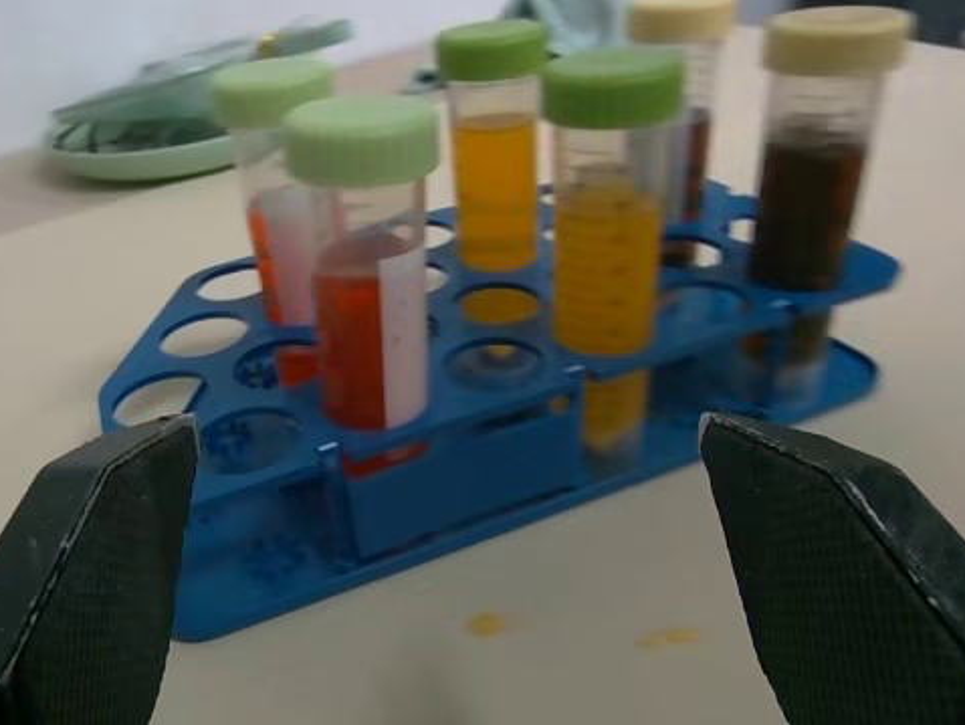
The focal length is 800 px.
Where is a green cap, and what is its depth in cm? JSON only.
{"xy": [346, 142], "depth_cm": 16.0}
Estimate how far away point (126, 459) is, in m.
0.08
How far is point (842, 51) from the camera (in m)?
0.20
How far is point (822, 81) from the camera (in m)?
0.21
